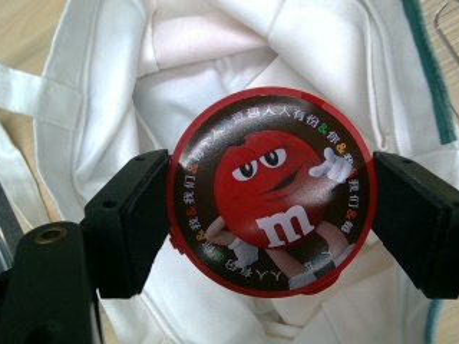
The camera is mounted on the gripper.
Input: To drag the white tote bag at 151,58 toward the middle of the image, which side of it do you hold, right or left?
Output: right
Input: To keep the part of the white tote bag at 151,58 in the shot while discarding one half, right or left, which half goes?
Output: right
